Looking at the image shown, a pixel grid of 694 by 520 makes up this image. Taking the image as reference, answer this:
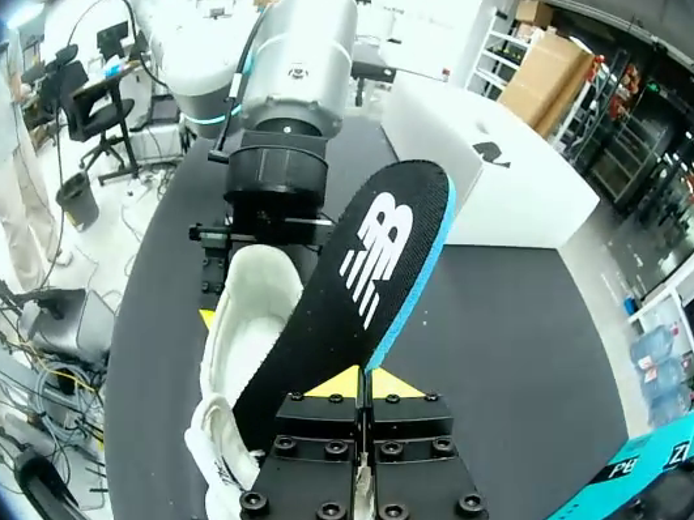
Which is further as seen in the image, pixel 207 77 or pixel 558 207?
pixel 558 207

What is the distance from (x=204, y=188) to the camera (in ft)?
1.203

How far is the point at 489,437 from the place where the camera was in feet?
0.706

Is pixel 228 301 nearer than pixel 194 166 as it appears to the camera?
Yes

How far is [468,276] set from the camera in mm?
347

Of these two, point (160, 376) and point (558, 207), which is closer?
point (160, 376)

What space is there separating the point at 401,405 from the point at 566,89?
11.517 ft

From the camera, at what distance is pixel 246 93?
19.9 centimetres

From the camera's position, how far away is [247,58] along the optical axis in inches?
7.96

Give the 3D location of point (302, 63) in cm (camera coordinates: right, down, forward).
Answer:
(-3.9, -16.1, 18.3)

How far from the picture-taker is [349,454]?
2.60 inches

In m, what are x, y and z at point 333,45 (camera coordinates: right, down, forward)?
(-0.015, -0.191, 0.191)

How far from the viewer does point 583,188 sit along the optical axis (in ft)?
1.151

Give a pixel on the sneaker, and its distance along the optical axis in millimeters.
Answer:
(243, 340), 199 millimeters

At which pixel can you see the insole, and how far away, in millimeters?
(363, 275), 116 millimeters

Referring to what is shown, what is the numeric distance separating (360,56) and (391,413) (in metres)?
1.645

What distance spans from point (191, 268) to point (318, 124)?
208 millimetres

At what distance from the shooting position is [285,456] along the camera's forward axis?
0.063 m

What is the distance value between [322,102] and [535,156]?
0.493 metres
